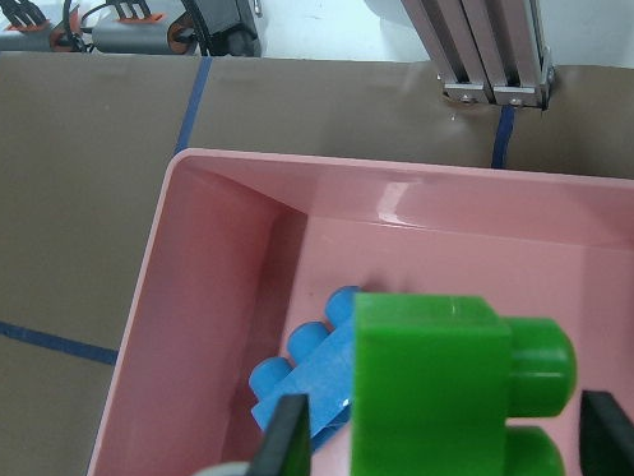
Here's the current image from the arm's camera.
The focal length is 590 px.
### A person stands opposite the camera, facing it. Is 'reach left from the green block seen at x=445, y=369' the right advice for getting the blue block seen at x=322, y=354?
no

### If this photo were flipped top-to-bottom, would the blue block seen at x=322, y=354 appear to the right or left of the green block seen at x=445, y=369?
left

